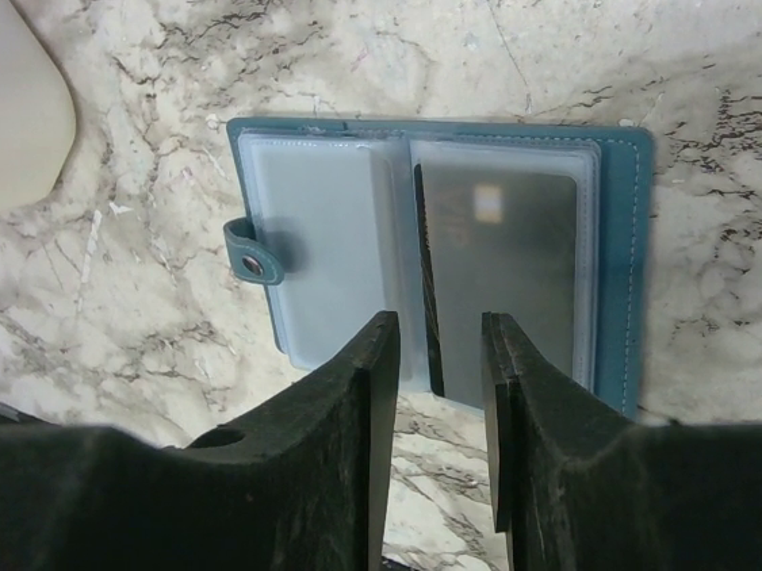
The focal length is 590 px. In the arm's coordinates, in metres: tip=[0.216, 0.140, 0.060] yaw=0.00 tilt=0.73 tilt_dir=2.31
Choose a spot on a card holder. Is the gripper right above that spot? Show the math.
Card holder: pixel (441, 222)
Spot straight below the gripper: (508, 272)
Offset right in the picture ≈ -0.022 m
Offset up in the picture ≈ 0.012 m
Picture right, in the arm's axes = (cos(yaw), sin(yaw)) = (cos(0.00), sin(0.00)) = (1.000, 0.000)
Picture up, in the arm's axes = (-sin(yaw), cos(yaw)) = (0.000, 1.000)
Move = offset right × picture right + offset up × picture up = -0.022 × (1.000, 0.000) + 0.012 × (0.000, 1.000) = (-0.022, 0.012) m
Goal = tip + move = (0.216, 0.140) + (-0.022, 0.012) = (0.194, 0.152) m
Distance to move = √((-0.022)² + 0.012²) = 0.025 m
Lined up (within 0.02 m)? 0.025 ≥ 0.02, so no
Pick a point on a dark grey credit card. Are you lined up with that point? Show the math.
Dark grey credit card: pixel (498, 213)
Spot straight below the gripper: (508, 272)
Offset right in the picture ≈ -0.003 m
Offset up in the picture ≈ 0.018 m
Picture right, in the arm's axes = (cos(yaw), sin(yaw)) = (cos(0.00), sin(0.00)) = (1.000, 0.000)
Picture up, in the arm's axes = (-sin(yaw), cos(yaw)) = (0.000, 1.000)
Move = offset right × picture right + offset up × picture up = -0.003 × (1.000, 0.000) + 0.018 × (0.000, 1.000) = (-0.003, 0.018) m
Goal = tip + move = (0.216, 0.140) + (-0.003, 0.018) = (0.213, 0.158) m
Distance to move = √((-0.003)² + 0.018²) = 0.018 m
Lined up (within 0.02 m)? 0.018 < 0.02, so yes
